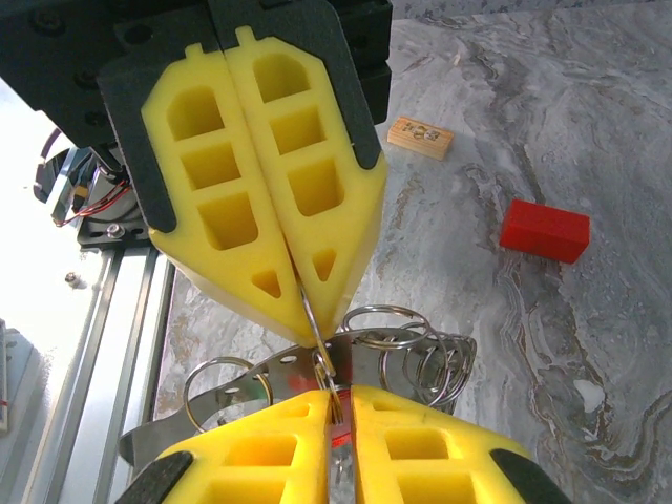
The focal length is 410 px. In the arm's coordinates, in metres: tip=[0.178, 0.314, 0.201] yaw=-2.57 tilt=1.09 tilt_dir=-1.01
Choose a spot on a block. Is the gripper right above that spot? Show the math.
Block: at (540, 230)
Going straight down, the gripper lands at: (338, 502)
Offset right in the image ~ 0.159 m
Offset up in the image ~ 0.175 m
Image right, in the arm's axes = (cos(yaw), sin(yaw)) = (cos(-2.57), sin(-2.57)) = (-0.841, -0.541)
Image up, in the arm's axes = (-sin(yaw), cos(yaw)) = (0.541, -0.841)
Move = offset right * image right + offset up * image up = 0.159 * (-0.841, -0.541) + 0.175 * (0.541, -0.841) = (-0.039, -0.233) m
Goal = tip + move = (0.178, 0.314) + (-0.039, -0.233) = (0.139, 0.081) m
Length of the move = sqrt((-0.039)**2 + (-0.233)**2) = 0.236 m
Lined up (within 0.02 m)? 0.236 >= 0.02, so no
